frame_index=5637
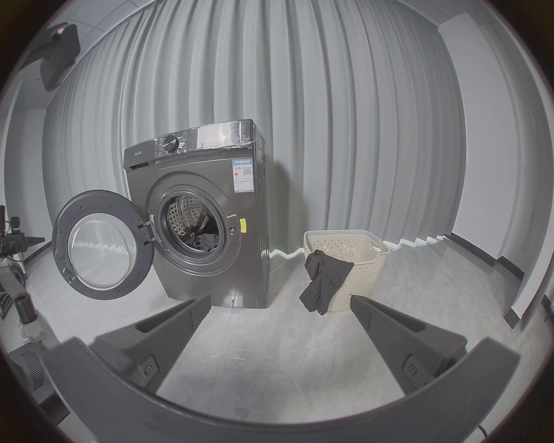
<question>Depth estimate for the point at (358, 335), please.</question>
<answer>0.535m</answer>
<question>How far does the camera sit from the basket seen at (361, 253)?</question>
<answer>0.798m</answer>
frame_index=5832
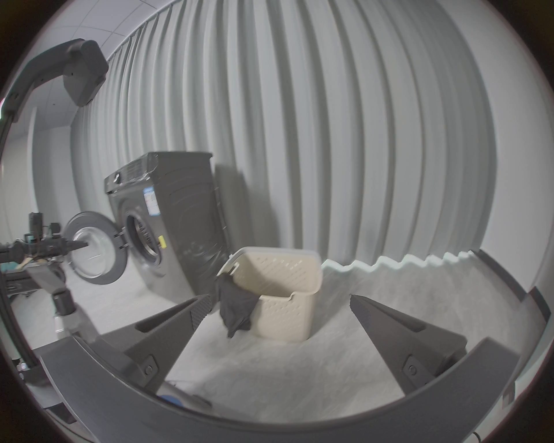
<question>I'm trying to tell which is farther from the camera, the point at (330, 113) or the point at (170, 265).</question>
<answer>the point at (330, 113)</answer>
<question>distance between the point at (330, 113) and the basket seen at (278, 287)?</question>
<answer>1.018m</answer>
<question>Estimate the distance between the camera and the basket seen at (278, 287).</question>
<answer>0.762m</answer>
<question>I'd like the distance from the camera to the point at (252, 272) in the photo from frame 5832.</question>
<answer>0.752m</answer>
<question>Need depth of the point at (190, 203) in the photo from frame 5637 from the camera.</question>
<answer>0.819m</answer>
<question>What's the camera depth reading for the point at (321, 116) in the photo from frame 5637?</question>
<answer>0.862m</answer>
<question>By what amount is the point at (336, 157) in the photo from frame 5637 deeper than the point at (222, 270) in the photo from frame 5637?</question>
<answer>0.359m</answer>
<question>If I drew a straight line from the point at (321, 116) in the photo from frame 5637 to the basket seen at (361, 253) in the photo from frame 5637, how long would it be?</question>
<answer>0.915m</answer>
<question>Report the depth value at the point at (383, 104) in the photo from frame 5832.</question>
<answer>0.585m</answer>
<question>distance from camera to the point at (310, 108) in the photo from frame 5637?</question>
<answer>0.872m</answer>
